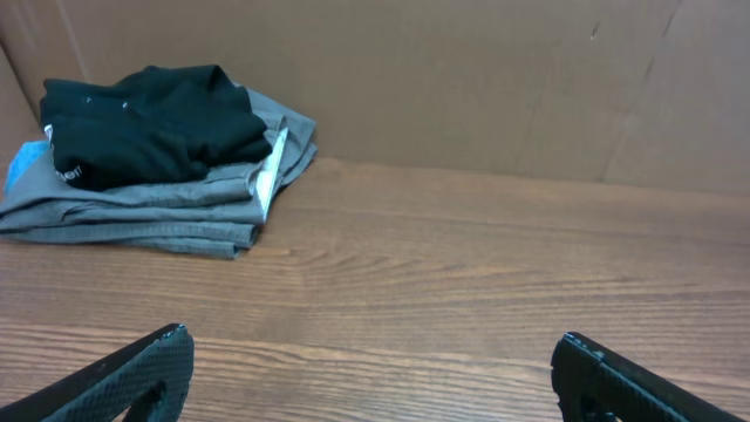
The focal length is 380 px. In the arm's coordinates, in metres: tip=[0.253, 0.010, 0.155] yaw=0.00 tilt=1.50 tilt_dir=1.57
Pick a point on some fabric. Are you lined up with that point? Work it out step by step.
Fabric: pixel (149, 129)
Spot straight below the gripper: below the image
Gap right in the image ≈ -0.231 m
Gap up in the image ≈ 0.315 m
Image right, in the arm's axes = (cos(yaw), sin(yaw)) = (cos(0.00), sin(0.00)) = (1.000, 0.000)
Image up, in the arm's axes = (-sin(yaw), cos(yaw)) = (0.000, 1.000)
Move = gap right · image right + gap up · image up = -0.231 · (1.000, 0.000) + 0.315 · (0.000, 1.000) = (-0.231, 0.315) m
Target = tip + move = (0.253, 0.010) + (-0.231, 0.315) = (0.022, 0.325) m
Distance to move = √((-0.231)² + 0.315²) = 0.391 m
Lined up (within 0.02 m)? 0.391 ≥ 0.02, so no
